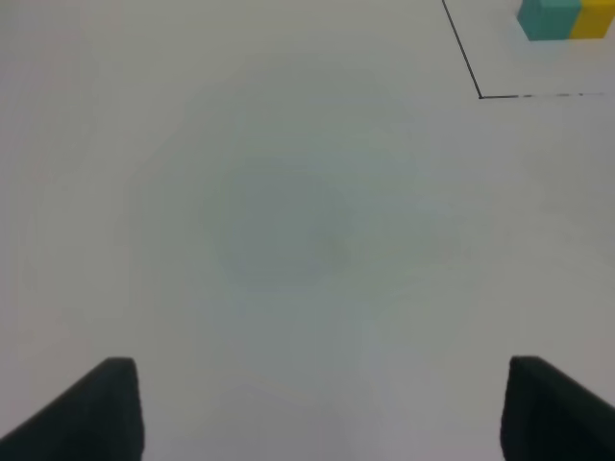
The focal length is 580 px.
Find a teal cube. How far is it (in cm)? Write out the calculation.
Location: (545, 19)
Endpoints: (518, 20), (576, 20)
Apparent size = 576 − 518 = 58 px
Physical size ≈ 5.5 cm
Depth = focal length × physical size / apparent size = 580 × 5.5 / 58 = 55.0 cm
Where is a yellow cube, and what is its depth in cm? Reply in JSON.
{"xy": [594, 18], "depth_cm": 56.4}
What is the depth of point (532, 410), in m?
0.109
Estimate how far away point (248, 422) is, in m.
0.346
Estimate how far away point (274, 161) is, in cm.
47.2
